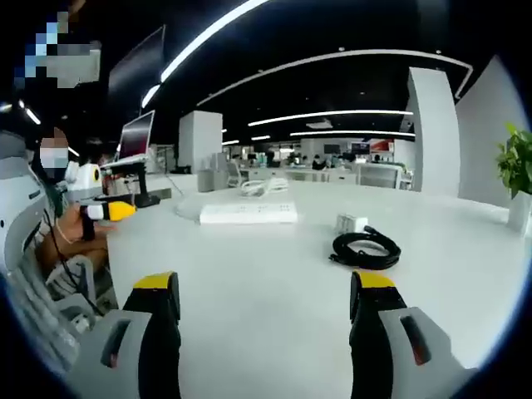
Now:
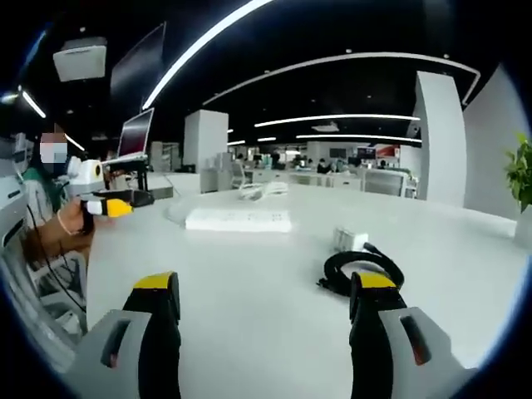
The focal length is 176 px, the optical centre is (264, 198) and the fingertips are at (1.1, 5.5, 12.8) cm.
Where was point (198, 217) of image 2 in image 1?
[210, 211]
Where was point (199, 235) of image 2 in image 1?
[212, 229]
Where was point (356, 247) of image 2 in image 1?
[357, 229]
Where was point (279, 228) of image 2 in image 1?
[287, 218]
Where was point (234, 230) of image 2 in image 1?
[246, 222]
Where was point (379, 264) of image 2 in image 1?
[379, 243]
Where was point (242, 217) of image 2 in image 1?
[253, 209]
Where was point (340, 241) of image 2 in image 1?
[343, 225]
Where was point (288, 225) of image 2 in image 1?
[295, 215]
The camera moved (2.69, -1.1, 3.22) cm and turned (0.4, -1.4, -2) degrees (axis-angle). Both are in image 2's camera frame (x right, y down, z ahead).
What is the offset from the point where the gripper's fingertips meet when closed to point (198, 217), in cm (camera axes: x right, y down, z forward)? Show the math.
Match in image 1: (210, 211)
Lens distortion: too large to triangulate
Estimated depth ≈ 33.1 cm
Right of the camera ≈ -13.1 cm
Down from the camera ≈ 3.7 cm
Offset = (right, down, depth) − fingertips = (-13.1, 3.7, 33.1) − (1.1, 5.5, 12.8) = (-14.2, -1.8, 20.3) cm
Is that point where the fingertips would close? no
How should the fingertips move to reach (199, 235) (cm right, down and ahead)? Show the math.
Match in image 1: (212, 229)
Lens distortion: too large to triangulate
Estimated depth ≈ 30.9 cm
Right of the camera ≈ -12.2 cm
Down from the camera ≈ 6.9 cm
Offset = (right, down, depth) − fingertips = (-12.2, 6.9, 30.9) − (1.1, 5.5, 12.8) = (-13.3, 1.4, 18.1) cm
Is that point where the fingertips would close? no
